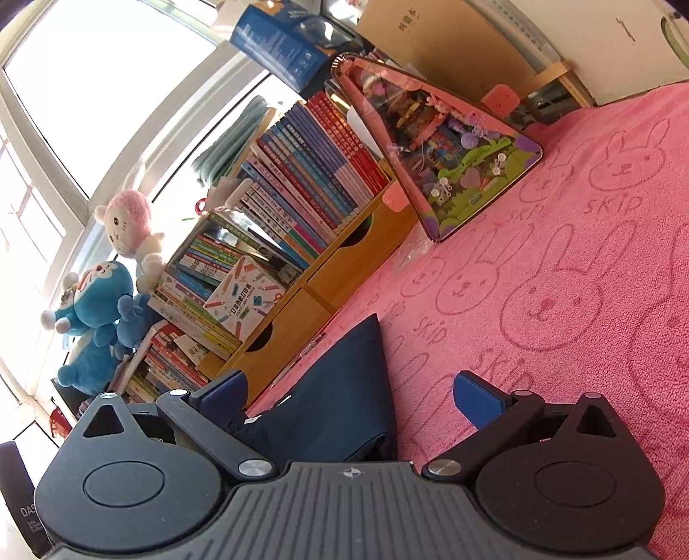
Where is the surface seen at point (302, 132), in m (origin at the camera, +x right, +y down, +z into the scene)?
(-0.087, -0.290, 0.515)

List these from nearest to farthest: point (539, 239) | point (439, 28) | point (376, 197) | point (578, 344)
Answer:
point (578, 344) → point (539, 239) → point (439, 28) → point (376, 197)

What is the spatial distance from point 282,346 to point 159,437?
0.460 m

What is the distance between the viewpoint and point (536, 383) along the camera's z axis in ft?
0.428

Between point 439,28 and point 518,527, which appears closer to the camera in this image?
point 518,527

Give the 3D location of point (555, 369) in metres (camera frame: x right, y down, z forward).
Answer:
(0.094, 0.034, 0.126)

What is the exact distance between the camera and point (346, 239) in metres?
0.514

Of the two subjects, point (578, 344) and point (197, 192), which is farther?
point (197, 192)

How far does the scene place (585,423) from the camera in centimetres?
6.9

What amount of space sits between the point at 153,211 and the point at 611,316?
2.561 feet

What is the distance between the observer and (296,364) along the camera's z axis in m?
0.507

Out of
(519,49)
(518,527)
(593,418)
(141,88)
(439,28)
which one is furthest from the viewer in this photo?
(141,88)

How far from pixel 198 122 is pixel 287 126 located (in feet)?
0.949

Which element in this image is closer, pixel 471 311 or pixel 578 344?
pixel 578 344

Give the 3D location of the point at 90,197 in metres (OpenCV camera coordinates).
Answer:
(-0.675, -0.257, 0.601)

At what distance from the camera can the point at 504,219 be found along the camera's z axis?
283mm

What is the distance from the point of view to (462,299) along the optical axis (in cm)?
24.7

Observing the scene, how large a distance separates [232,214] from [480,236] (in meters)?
0.424

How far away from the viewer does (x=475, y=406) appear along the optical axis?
0.108 metres

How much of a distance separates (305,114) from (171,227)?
34.1cm

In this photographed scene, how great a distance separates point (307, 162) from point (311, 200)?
0.228 feet

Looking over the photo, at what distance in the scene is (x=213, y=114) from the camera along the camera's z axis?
2.035 ft

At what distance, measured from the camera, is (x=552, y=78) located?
0.260 m
